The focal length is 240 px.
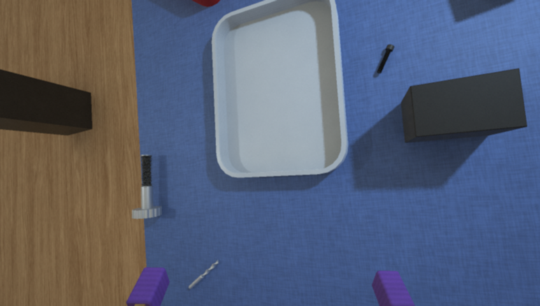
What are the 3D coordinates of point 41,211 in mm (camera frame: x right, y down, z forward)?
(-1936, 494, 2004)

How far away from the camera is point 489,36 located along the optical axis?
271 mm

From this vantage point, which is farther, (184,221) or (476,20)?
(184,221)

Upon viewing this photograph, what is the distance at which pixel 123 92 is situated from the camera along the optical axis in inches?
66.08

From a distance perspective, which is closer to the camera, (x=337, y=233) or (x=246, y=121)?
(x=337, y=233)

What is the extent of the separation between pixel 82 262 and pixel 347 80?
2.287 metres

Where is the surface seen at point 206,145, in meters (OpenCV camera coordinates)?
(-0.111, -0.013, 0.413)

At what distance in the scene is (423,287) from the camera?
28.5 centimetres

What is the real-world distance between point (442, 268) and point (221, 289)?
316mm

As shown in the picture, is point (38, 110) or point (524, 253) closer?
point (524, 253)

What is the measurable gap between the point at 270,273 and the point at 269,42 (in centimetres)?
35.8

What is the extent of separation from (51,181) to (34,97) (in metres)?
0.822

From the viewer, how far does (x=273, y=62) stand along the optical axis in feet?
1.208

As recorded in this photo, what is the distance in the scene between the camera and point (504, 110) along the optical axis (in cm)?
20.8

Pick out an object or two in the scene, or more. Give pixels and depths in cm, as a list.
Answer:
- block [464,107]: 21.9 cm
- bolt [385,57]: 30.4 cm
- tray [279,89]: 36.3 cm

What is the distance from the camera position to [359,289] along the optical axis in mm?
311

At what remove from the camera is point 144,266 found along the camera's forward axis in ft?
5.033

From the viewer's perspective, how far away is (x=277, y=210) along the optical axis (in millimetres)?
359
